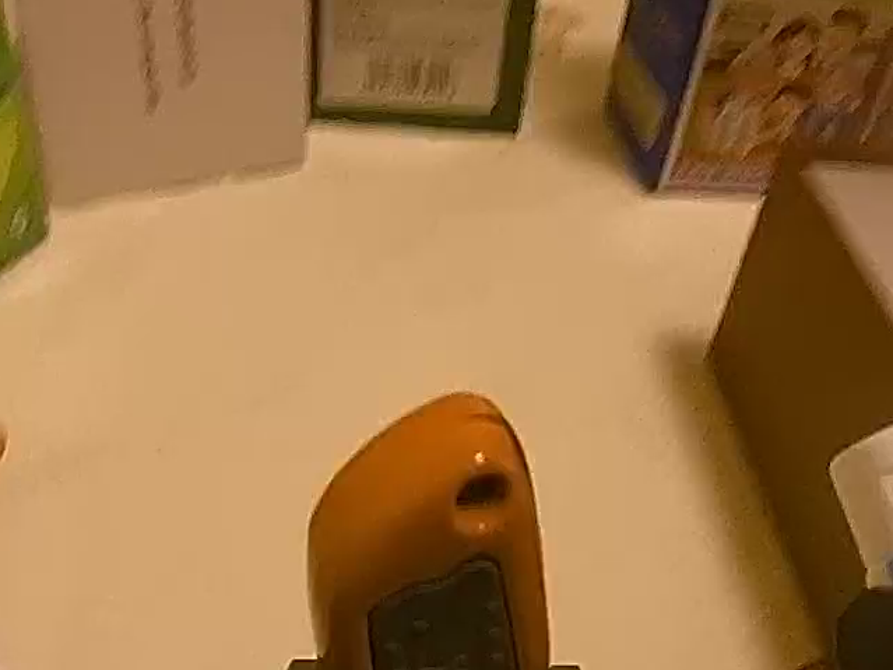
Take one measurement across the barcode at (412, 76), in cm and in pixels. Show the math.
Physical size ~ 4.7 cm
Endpoints: (365, 75), (454, 78)
Apparent size = sqrt((454 - 365)**2 + (78 - 75)**2) = 89 px
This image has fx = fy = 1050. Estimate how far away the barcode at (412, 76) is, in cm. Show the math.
Distance = focal length * physical size / apparent size = 1050 * 4.7 / 89 = 55.4 cm
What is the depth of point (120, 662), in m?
0.334
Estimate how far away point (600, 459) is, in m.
0.414
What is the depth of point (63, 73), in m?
0.430
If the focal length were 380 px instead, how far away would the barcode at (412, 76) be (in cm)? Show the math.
Distance = focal length * physical size / apparent size = 380 * 4.7 / 89 = 20.1 cm
